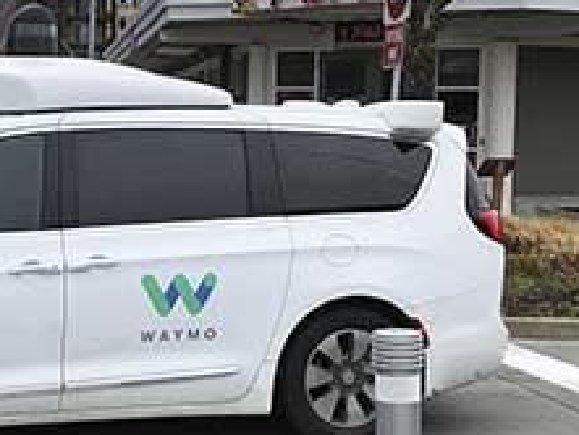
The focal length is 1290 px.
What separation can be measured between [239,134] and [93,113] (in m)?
0.75

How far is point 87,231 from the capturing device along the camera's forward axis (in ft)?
19.3

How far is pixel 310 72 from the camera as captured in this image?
72.4 feet

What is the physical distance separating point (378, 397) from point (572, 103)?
17.4 m

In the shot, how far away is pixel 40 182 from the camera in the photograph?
590 cm

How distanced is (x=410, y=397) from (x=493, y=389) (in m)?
3.47

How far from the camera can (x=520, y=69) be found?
69.6ft

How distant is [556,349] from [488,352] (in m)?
3.16

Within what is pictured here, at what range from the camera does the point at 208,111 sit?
6.50m

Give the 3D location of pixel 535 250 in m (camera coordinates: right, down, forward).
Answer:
(2.22, 0.29, 12.37)

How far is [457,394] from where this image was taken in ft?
26.4

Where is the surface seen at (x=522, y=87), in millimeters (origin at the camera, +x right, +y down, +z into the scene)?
(3624, -2063, 21221)

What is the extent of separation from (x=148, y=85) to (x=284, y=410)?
1.74 m

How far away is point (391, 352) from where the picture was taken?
484 cm

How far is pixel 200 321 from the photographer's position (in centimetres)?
608

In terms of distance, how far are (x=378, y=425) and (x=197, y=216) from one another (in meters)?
1.71

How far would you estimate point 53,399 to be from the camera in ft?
19.0

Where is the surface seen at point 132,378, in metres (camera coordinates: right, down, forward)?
(-0.73, 0.75, 5.95)
